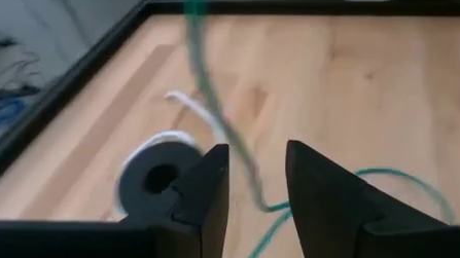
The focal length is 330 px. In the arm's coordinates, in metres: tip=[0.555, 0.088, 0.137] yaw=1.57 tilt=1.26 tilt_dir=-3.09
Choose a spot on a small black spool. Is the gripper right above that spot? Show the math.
Small black spool: at (167, 159)
Spot straight below the gripper: below the picture
Offset right in the picture ≈ -0.073 m
Offset up in the picture ≈ 0.090 m
Picture right, in the arm's axes = (cos(yaw), sin(yaw)) = (cos(1.57), sin(1.57)) = (0.001, 1.000)
Picture up, in the arm's axes = (-sin(yaw), cos(yaw)) = (-1.000, 0.001)
Move = offset right × picture right + offset up × picture up = -0.073 × (0.001, 1.000) + 0.090 × (-1.000, 0.001) = (-0.090, -0.073) m
New position = tip + move = (0.555, 0.088) + (-0.090, -0.073) = (0.465, 0.015) m
Distance to move = √((-0.090)² + (-0.073)²) = 0.116 m
Lined up (within 0.02 m)? 0.116 ≥ 0.02, so no
